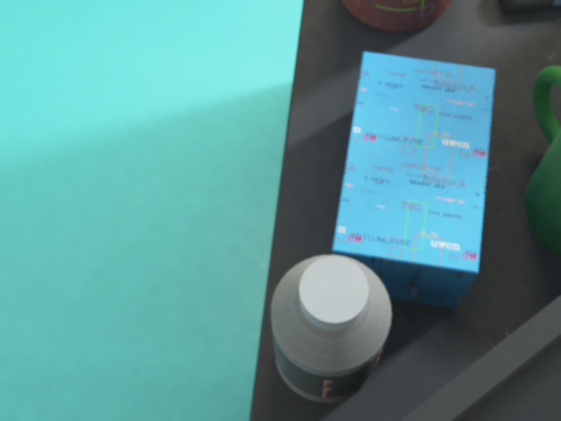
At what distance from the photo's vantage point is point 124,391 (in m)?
1.173

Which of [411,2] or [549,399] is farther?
[411,2]

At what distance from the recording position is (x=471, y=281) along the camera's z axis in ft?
1.444

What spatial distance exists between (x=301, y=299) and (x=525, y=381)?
16.7cm

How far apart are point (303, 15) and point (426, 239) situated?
7.99 inches

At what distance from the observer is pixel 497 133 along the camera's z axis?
53.0 cm

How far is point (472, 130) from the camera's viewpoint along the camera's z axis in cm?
45.8

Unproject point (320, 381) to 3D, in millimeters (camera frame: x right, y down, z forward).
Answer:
(19, 84, 419)

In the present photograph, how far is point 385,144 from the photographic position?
45.6 centimetres

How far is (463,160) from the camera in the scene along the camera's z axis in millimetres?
451

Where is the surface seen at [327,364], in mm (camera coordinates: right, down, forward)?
(21, 70, 392)

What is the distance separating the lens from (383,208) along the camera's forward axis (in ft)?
1.450

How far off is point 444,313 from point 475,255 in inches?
2.61

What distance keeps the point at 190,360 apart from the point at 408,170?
79.6 centimetres

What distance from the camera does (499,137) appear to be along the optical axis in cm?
52.9

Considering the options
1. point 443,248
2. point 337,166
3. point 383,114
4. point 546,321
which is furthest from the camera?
point 337,166

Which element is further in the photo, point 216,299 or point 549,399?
point 216,299
